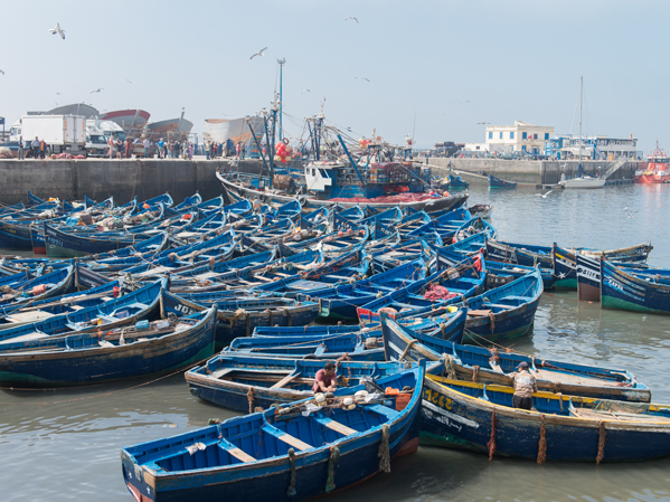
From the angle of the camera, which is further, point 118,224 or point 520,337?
point 118,224

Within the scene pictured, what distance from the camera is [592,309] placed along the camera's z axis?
877 inches

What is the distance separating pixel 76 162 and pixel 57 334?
28.9 metres

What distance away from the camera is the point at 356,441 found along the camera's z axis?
9407 mm

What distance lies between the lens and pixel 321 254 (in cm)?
2301

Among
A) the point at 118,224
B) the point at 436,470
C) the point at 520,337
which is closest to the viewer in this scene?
the point at 436,470

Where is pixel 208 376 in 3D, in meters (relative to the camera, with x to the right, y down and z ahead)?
(-2.67, 2.65, 12.75)

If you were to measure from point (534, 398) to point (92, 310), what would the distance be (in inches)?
463

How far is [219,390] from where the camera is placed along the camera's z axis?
1252 centimetres

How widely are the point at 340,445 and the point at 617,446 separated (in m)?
5.19

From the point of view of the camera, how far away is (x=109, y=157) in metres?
47.6

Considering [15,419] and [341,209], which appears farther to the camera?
[341,209]

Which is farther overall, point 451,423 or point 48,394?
point 48,394

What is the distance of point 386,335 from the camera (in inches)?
513

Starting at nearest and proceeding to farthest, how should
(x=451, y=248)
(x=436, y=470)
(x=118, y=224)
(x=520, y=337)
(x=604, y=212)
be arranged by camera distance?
1. (x=436, y=470)
2. (x=520, y=337)
3. (x=451, y=248)
4. (x=118, y=224)
5. (x=604, y=212)

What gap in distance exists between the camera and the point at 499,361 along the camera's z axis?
13350mm

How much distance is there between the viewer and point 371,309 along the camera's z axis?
17.2 meters

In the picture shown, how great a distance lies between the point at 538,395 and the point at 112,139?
1737 inches

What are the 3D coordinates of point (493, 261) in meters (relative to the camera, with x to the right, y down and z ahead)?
(6.43, 0.41, 24.42)

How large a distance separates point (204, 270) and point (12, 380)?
852cm

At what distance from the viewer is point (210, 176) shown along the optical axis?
165ft

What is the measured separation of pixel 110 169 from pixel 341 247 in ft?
75.9

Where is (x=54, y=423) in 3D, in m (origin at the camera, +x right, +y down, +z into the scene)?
(-5.84, 3.58, 12.53)
